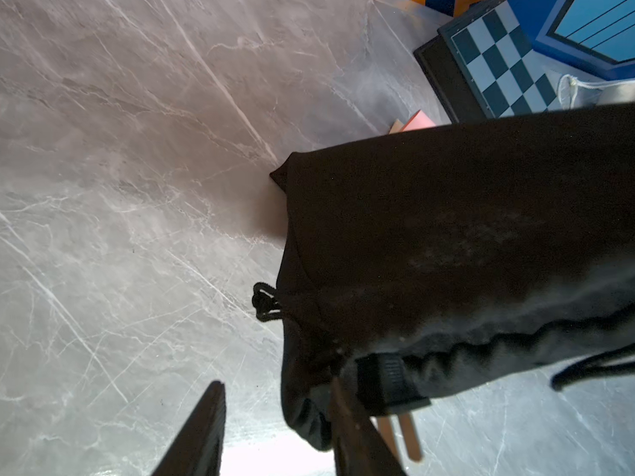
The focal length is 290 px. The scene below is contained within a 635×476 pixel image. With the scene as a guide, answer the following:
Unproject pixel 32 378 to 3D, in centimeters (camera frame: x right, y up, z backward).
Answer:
(-19.7, -9.2, -17.6)

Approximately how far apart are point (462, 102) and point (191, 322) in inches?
15.40

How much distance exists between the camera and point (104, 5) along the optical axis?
220 mm

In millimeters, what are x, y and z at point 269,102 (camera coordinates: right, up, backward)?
(-49, 127, -282)

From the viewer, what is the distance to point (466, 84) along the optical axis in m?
0.366

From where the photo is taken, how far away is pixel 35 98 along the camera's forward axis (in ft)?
0.628

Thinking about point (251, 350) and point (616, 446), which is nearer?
point (251, 350)

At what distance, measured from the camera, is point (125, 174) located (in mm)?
215

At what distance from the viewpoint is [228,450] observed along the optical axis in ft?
0.759

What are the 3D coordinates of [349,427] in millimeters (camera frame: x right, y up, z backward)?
(8, -48, -80)

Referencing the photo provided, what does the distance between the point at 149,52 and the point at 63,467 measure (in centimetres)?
30.9

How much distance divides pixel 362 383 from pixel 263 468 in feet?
0.574

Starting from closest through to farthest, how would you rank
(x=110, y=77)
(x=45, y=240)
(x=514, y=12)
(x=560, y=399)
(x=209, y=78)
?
(x=45, y=240)
(x=110, y=77)
(x=209, y=78)
(x=560, y=399)
(x=514, y=12)

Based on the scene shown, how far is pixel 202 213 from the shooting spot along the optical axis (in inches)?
9.46

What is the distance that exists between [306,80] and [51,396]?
33.9 cm

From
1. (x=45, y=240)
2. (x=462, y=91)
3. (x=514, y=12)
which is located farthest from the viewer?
(x=514, y=12)

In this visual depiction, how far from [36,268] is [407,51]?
0.444 m

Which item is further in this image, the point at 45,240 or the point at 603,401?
the point at 603,401

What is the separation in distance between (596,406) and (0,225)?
0.721m

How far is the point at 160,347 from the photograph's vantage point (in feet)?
0.705

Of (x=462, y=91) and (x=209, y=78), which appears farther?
(x=462, y=91)

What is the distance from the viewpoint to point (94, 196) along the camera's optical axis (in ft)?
0.667

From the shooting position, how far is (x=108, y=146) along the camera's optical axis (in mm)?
211
